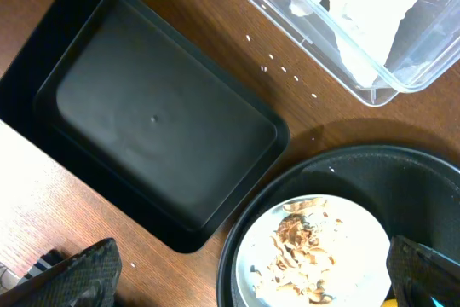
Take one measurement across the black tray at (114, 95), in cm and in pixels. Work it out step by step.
True span ~ 28.0 cm
Edges: (34, 32), (246, 193)
Span in pixels = sqrt((246 - 34)**2 + (193 - 32)**2) = 266 px
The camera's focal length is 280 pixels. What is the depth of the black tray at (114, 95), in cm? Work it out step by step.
Depth = focal length * true span / span in pixels = 280 * 28.0 / 266 = 29.5 cm
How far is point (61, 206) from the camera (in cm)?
34.1
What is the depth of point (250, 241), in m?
0.33
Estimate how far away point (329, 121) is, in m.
0.33
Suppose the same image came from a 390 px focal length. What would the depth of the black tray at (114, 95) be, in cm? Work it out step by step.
Depth = focal length * true span / span in pixels = 390 * 28.0 / 266 = 41.1 cm
